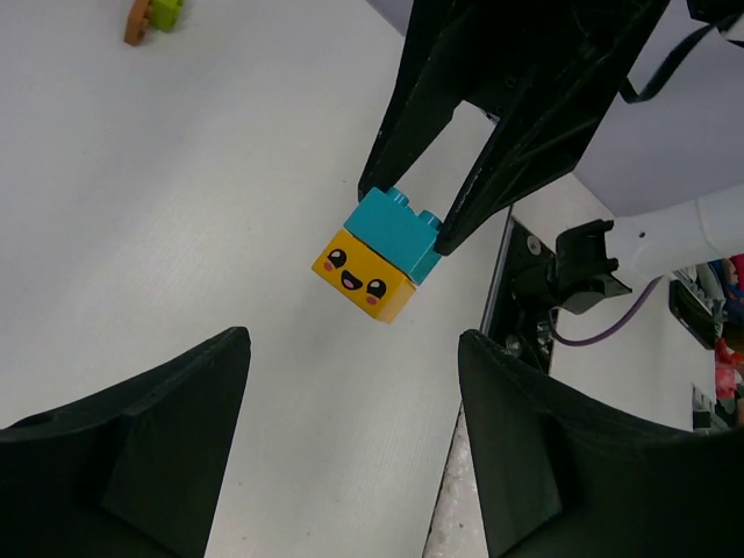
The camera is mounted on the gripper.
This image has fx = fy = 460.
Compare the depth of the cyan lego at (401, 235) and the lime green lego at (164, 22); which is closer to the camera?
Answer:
the cyan lego
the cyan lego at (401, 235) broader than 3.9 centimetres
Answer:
no
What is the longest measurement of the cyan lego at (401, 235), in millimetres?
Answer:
35 millimetres
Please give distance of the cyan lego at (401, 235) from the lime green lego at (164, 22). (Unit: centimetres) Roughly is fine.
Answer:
39 centimetres
